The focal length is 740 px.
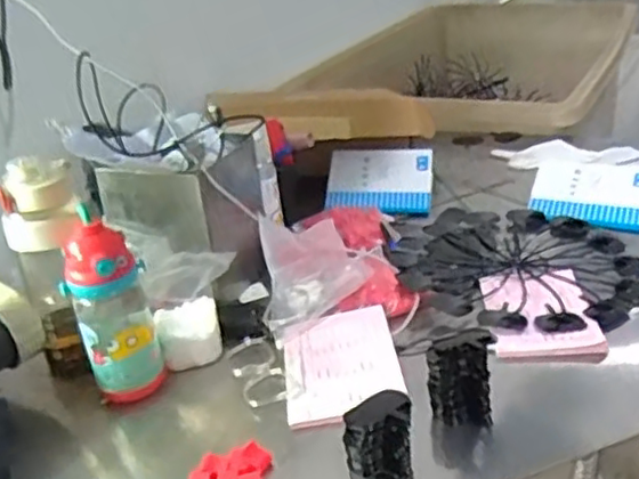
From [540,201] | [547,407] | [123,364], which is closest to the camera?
[123,364]

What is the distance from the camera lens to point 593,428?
1617mm

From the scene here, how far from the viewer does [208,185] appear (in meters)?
0.929

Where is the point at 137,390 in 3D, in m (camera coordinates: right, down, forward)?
(-0.202, 0.168, 0.841)

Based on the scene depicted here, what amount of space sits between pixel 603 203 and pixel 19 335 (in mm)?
808

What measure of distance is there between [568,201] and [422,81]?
3.918 feet

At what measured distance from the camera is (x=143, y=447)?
77.4 centimetres

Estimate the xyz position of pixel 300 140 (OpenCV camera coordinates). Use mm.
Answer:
(-29, -156, 1176)

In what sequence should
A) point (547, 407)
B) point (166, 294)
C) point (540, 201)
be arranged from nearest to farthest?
point (166, 294)
point (540, 201)
point (547, 407)

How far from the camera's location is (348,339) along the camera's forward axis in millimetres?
866

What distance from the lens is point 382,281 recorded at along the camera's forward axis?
0.939 metres

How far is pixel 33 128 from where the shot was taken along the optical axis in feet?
3.517

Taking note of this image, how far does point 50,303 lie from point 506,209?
0.677 metres

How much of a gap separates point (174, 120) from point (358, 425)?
0.519m

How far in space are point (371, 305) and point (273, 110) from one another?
42.3 cm

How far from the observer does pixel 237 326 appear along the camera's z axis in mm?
929

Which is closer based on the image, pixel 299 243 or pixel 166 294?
pixel 166 294

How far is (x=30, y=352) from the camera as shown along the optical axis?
833 mm

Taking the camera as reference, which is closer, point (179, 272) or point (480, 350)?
point (480, 350)

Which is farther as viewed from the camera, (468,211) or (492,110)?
(492,110)

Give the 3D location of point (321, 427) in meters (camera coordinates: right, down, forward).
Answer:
(0.002, 0.190, 0.755)

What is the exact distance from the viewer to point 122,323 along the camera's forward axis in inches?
31.61

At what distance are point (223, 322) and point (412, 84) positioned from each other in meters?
1.442
